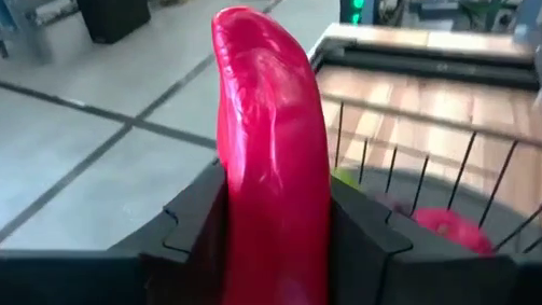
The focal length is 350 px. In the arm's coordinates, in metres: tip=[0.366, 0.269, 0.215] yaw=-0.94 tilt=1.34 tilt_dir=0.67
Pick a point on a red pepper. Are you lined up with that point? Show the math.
Red pepper: at (269, 120)
Spot straight below the gripper: (271, 183)
Offset right in the picture ~ 0.002 m
Offset up in the picture ~ -0.009 m, ignoring height (the point only appears above the landing spot because of the viewpoint)
Picture right, in the arm's axes = (cos(yaw), sin(yaw)) = (cos(-0.94), sin(-0.94)) = (0.590, -0.808)
Picture up, in the arm's axes = (-sin(yaw), cos(yaw)) = (0.808, 0.590)
Move = offset right * picture right + offset up * picture up = 0.002 * (0.590, -0.808) + (-0.009) * (0.808, 0.590) = (-0.006, -0.007) m
New position = tip + move = (0.366, 0.269) + (-0.006, -0.007) = (0.360, 0.262) m
Length of the move = sqrt((-0.006)**2 + (-0.007)**2) = 0.009 m
Lined up (within 0.02 m)? 0.009 < 0.02, so yes
